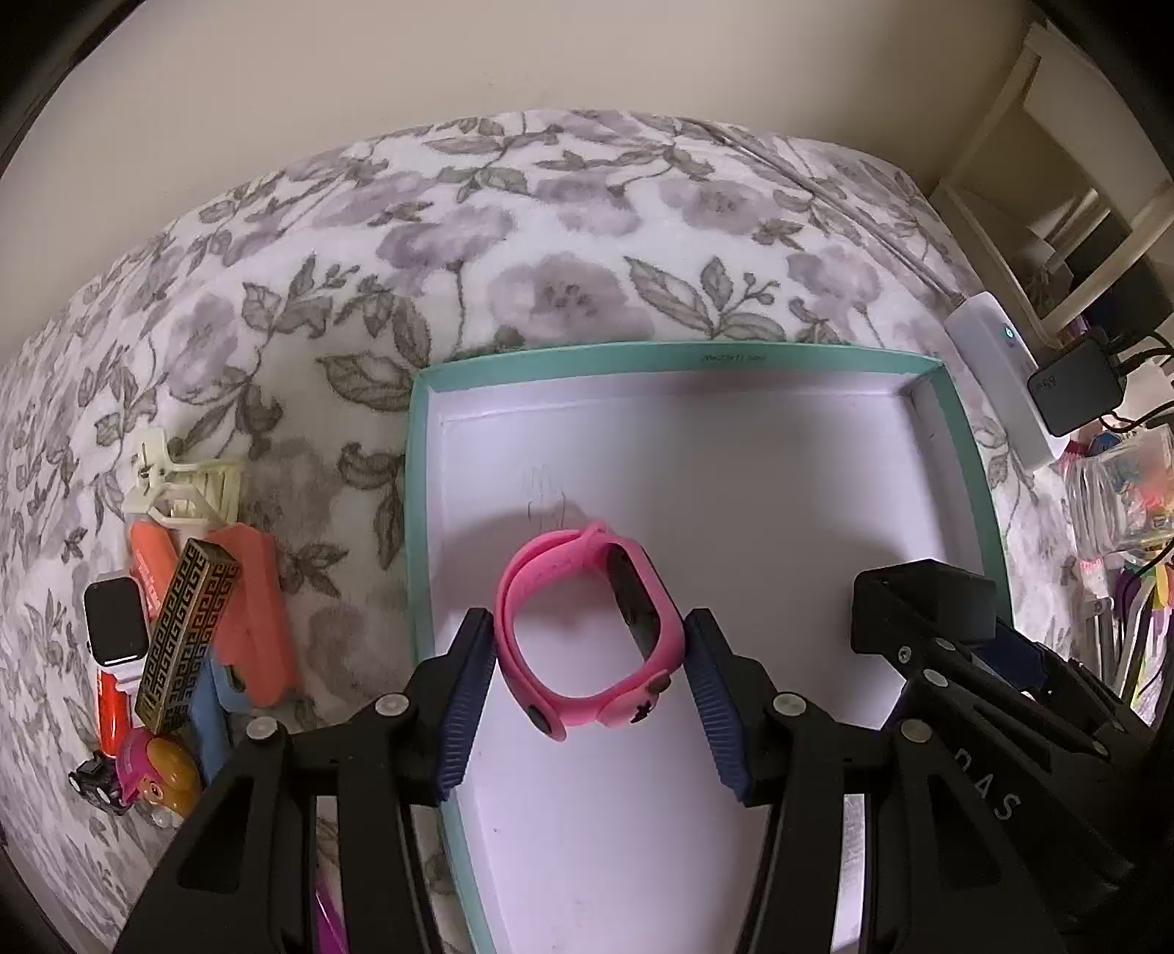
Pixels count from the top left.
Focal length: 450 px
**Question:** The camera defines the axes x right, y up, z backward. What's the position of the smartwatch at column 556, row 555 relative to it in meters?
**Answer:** (-0.008, -0.015, -0.133)

